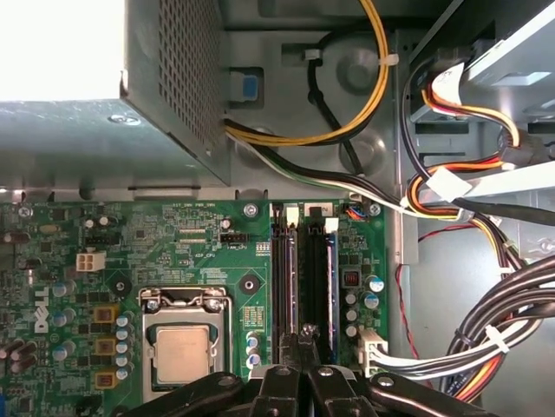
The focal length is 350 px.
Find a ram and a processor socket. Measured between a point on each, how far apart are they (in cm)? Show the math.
Ram: at (331, 275), depth ~ 18.3 cm
Processor socket: at (182, 352), depth ~ 19.2 cm
Offset across the image ~ 9.4 cm
Depth offset = 19.2 - 18.3 = 0.9 cm
Distance = sqrt(offset across the image**2 + depth offset**2) = sqrt(9.4**2 + 0.9**2) = 9.4 cm
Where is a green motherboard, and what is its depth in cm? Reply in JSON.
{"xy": [173, 243], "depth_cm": 20.0}
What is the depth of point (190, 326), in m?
0.194
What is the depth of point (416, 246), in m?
0.207
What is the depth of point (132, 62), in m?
0.064
